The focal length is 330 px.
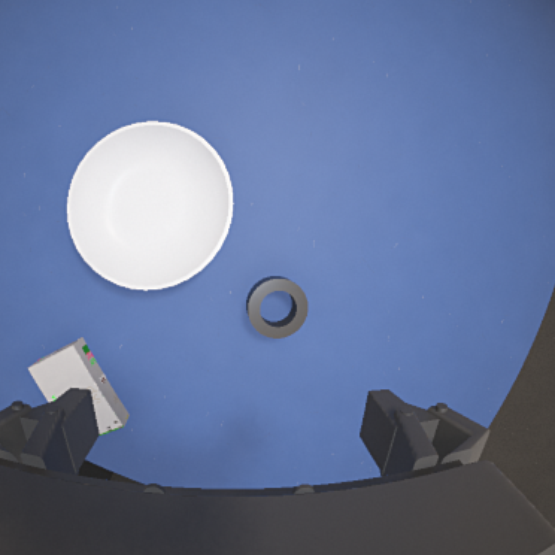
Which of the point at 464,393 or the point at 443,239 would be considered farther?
the point at 464,393

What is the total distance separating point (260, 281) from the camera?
0.29 metres

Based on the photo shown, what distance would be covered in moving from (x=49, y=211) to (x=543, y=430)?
2511 millimetres

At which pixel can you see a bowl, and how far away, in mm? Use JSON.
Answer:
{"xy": [149, 205], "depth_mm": 260}

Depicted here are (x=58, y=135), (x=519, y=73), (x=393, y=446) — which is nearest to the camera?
(x=393, y=446)

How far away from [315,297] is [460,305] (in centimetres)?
17.9

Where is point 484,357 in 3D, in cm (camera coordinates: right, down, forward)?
(26.9, 9.5, 35.7)

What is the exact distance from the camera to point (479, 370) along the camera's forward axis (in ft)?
1.18

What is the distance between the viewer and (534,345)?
1303 mm

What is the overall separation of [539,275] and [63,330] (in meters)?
0.58

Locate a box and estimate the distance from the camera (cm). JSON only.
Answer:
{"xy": [79, 373], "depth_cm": 24.6}

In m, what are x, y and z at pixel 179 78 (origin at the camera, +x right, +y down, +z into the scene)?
(-0.083, -0.184, 0.253)

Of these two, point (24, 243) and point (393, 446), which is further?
point (24, 243)

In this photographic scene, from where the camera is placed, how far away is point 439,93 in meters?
0.30

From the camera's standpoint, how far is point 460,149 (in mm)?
313

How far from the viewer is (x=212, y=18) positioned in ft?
0.81

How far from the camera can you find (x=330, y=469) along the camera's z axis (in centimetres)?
33.6

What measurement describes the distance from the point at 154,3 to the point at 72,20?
0.09 metres

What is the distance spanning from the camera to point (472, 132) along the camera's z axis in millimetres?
314
